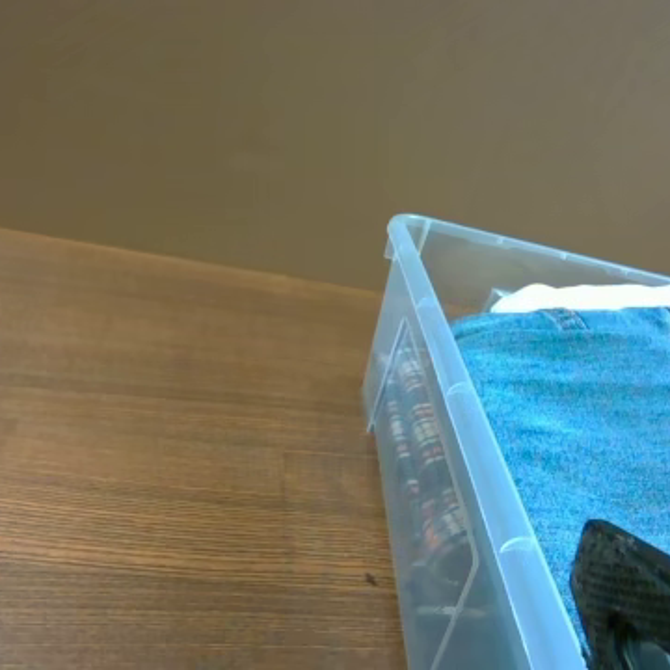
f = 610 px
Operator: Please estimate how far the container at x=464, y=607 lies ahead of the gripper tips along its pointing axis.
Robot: 3.1 in from the fingertips.
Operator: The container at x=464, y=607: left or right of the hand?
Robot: Right.
